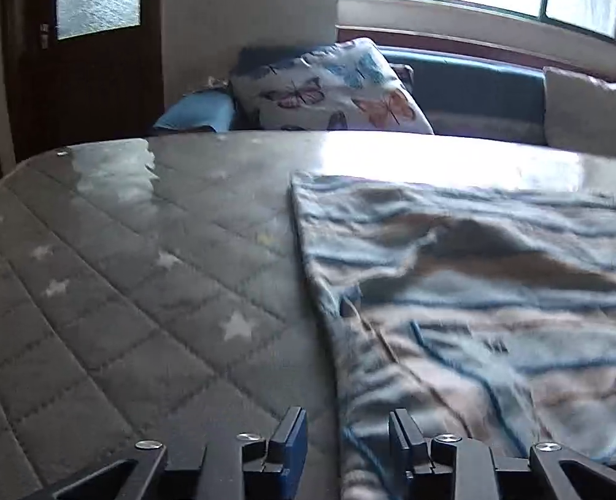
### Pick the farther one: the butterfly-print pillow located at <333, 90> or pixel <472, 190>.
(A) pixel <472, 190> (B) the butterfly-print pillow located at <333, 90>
(B) the butterfly-print pillow located at <333, 90>

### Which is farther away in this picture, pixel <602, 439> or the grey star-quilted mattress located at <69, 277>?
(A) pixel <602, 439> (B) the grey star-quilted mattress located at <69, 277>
(B) the grey star-quilted mattress located at <69, 277>

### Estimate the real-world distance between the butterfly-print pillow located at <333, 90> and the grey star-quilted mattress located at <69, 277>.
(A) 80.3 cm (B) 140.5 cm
(B) 140.5 cm

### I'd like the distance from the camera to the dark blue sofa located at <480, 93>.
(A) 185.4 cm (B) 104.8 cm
(A) 185.4 cm

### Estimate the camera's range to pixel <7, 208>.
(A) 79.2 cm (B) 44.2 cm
(B) 44.2 cm

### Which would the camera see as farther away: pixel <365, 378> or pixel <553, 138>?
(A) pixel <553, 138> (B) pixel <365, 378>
(A) pixel <553, 138>

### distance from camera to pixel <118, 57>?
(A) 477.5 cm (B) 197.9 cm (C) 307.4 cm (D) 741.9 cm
(B) 197.9 cm

